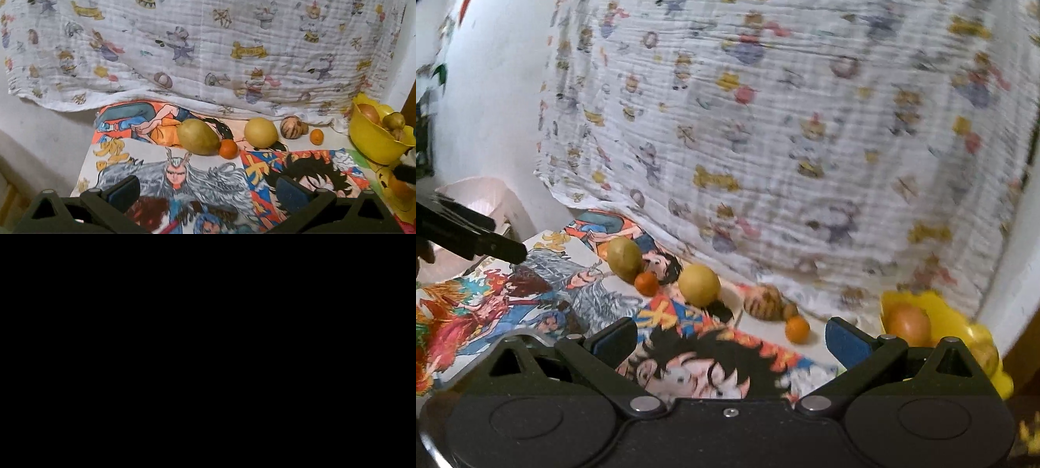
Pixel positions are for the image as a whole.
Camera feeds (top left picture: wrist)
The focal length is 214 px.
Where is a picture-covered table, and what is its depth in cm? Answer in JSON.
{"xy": [154, 156], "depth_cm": 32.9}
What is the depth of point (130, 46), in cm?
35.3
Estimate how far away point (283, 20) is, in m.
0.340
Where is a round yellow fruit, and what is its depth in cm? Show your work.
Location: (260, 133)
Edge pixels: (244, 135), (277, 130)
Apparent size = √((277 - 244)² + (135 - 130)²) = 33 px
Actual size ≈ 6.2 cm
Depth = focal length × actual size / apparent size = 214 × 6.2 / 33 = 40.2 cm
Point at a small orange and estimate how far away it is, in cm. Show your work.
Location: (228, 149)
Edge pixels: (227, 159), (231, 139)
Apparent size = √((231 - 227)² + (159 - 139)²) = 20 px
Actual size ≈ 3.4 cm
Depth = focal length × actual size / apparent size = 214 × 3.4 / 20 = 36.4 cm
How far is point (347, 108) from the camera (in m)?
0.494
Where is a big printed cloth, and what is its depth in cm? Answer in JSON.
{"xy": [206, 21], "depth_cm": 32.7}
